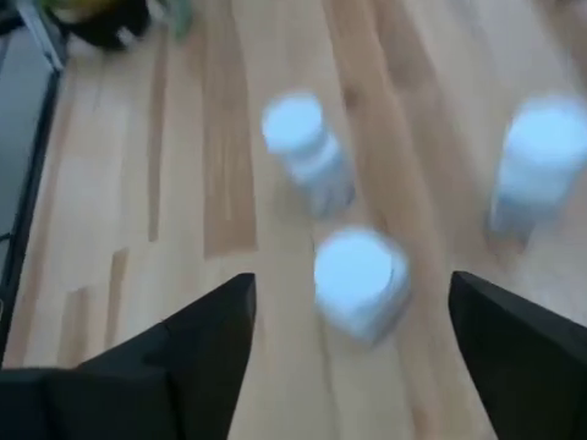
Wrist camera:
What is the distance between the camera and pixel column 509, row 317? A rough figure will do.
75 mm
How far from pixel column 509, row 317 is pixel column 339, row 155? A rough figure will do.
194 mm
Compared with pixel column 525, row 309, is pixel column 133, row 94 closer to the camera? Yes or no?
No
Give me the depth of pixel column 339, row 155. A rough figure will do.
259 mm
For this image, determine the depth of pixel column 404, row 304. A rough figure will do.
257 mm
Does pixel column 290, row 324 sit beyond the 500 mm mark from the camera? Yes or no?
No
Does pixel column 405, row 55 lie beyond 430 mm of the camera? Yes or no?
No
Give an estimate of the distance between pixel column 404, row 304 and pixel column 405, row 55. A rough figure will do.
221 mm
